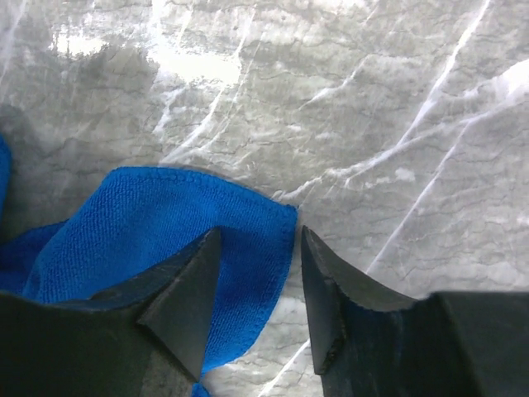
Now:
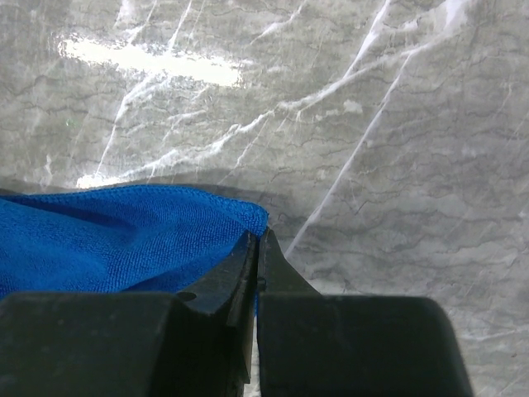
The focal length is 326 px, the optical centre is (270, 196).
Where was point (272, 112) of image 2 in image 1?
[319, 178]
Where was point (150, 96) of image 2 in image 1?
[188, 160]
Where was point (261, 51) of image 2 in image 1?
[310, 117]
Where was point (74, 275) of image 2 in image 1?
hidden
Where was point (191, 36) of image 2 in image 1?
[234, 100]
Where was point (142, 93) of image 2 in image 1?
[180, 158]
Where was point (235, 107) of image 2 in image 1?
[280, 174]
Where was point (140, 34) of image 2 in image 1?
[179, 97]
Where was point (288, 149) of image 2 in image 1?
[334, 216]
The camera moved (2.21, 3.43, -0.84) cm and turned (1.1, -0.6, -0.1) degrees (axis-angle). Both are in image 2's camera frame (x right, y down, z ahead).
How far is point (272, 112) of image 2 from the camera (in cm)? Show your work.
Match in image 1: (319, 178)
Lens distortion: small
Corrected for the turn = (319, 178) rotated by (-1.1, 0.6, 0.1) degrees = (322, 184)
Disparity in y = 184 − 112 = 72 px
Pixels from centre = 184 − 196 = -12 px
Depth = (focal length × move down − pixels from centre × move ahead) / disparity = (326 × 3.43 − (-12) × (-0.84)) / 72 = (1118.18 − 10.08) / 72 = 1108.1 / 72 = 15.4 cm
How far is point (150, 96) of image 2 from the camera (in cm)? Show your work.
Match in image 1: (188, 160)
Lens distortion: small
Corrected for the turn = (188, 160) rotated by (-1.1, 0.6, 0.1) degrees = (192, 166)
Disparity in y = 166 − 96 = 70 px
Pixels from centre = 166 − 196 = -30 px
Depth = (focal length × move down − pixels from centre × move ahead) / disparity = (326 × 3.43 − (-30) × (-0.84)) / 70 = (1118.18 − 25.2) / 70 = 1092.98 / 70 = 15.6 cm
